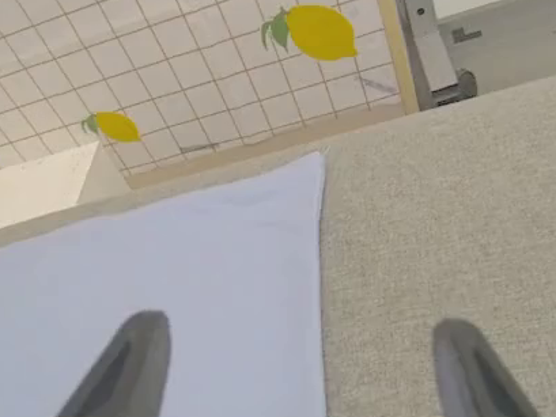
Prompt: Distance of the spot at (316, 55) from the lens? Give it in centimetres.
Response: 92.9

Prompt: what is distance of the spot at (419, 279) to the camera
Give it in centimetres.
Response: 32.9

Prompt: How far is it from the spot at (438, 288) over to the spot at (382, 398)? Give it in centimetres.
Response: 6.5

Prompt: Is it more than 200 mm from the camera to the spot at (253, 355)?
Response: Yes.

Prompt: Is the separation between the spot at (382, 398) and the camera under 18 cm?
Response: No.

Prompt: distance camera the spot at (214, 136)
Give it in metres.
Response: 1.022

